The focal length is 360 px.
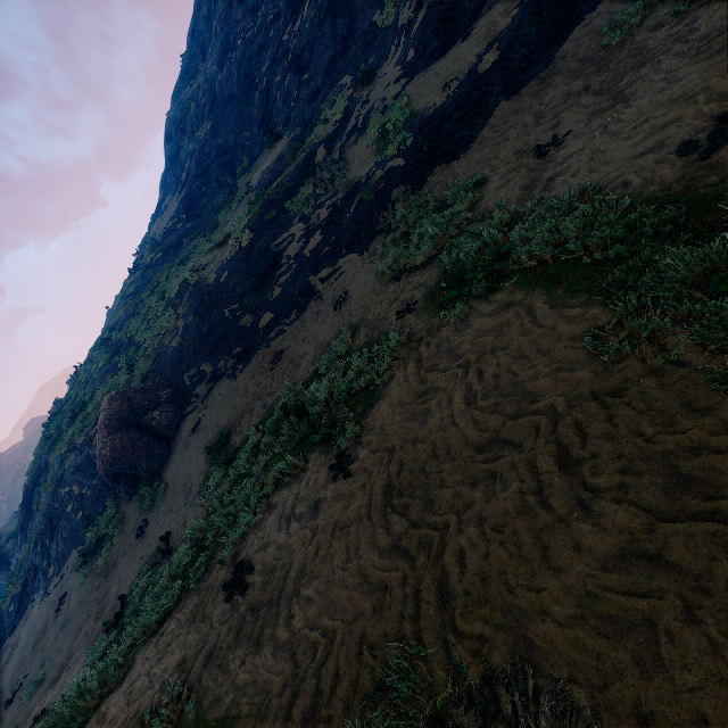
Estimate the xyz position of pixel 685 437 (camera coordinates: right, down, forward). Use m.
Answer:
(2.03, 0.46, 2.30)

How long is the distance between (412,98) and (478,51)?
2.23 metres

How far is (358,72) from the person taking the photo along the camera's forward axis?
44.9 ft

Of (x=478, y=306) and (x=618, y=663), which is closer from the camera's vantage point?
(x=618, y=663)

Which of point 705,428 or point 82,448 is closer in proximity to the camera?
point 705,428

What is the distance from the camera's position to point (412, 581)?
3.13 meters

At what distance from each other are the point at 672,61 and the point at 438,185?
15.9 feet

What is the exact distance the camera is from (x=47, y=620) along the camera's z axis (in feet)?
45.9

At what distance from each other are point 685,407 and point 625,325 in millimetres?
899

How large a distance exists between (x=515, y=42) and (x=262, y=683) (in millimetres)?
12945

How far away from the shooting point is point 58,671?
9.49m

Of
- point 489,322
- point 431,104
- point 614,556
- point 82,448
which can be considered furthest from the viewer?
point 82,448

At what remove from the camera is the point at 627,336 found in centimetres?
307

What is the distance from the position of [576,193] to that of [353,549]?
17.5 ft

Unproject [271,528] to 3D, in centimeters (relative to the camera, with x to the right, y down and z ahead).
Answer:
(-138, 245, 543)

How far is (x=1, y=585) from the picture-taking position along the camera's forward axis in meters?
47.6

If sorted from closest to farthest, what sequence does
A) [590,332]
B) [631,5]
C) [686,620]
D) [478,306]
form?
[686,620], [590,332], [478,306], [631,5]

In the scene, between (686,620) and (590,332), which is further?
(590,332)

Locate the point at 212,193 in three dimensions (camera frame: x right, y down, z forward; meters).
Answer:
(-9.87, -11.05, 23.66)

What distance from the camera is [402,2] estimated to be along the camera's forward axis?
12984 millimetres

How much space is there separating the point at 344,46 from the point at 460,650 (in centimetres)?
1972

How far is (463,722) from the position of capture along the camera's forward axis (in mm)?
2061

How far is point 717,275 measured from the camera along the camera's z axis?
8.34ft
